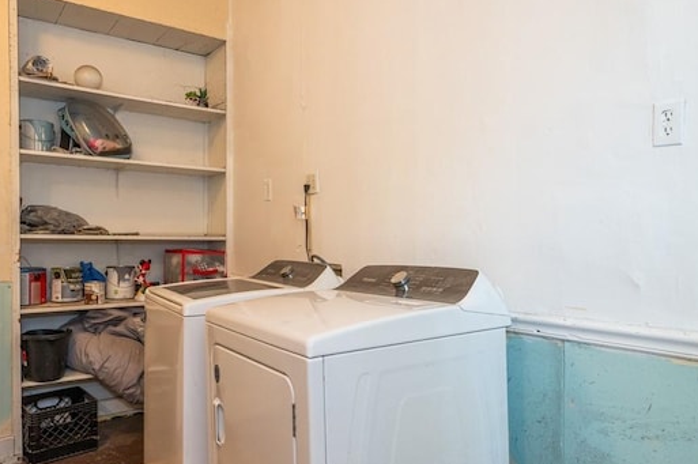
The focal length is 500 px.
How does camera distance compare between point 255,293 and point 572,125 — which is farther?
point 255,293

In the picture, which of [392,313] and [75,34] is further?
[75,34]

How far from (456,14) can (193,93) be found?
2.15 meters

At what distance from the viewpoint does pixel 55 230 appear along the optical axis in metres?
2.73

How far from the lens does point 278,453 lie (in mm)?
1164

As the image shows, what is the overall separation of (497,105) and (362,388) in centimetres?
98

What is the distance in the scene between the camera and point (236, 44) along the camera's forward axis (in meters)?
3.20

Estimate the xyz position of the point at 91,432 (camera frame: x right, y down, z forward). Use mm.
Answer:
(-1344, 1046, 2573)

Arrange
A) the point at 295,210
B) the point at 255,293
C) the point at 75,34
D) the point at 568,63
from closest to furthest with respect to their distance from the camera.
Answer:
1. the point at 568,63
2. the point at 255,293
3. the point at 295,210
4. the point at 75,34

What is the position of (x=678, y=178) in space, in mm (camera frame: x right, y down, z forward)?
(775, -124, 1176)

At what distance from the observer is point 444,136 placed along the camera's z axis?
68.9 inches

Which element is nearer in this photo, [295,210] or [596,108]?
[596,108]

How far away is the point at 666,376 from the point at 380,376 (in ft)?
2.25

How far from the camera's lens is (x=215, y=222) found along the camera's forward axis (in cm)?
338

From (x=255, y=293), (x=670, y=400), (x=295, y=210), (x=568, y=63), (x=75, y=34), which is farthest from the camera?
(x=75, y=34)

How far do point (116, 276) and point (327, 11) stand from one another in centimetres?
191

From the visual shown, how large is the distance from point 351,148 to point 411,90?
409mm

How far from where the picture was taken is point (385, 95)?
2.00m

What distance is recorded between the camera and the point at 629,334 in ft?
4.06

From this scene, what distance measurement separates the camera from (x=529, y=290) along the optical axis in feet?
4.88

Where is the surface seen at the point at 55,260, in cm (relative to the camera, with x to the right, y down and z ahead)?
(-177, 17, 298)

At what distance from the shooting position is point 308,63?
247 cm

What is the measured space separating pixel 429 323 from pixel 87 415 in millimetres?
2160
